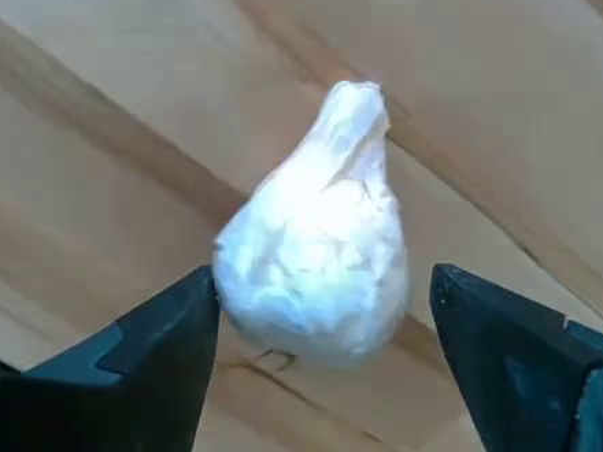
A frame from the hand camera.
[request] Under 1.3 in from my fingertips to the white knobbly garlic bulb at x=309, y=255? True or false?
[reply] true
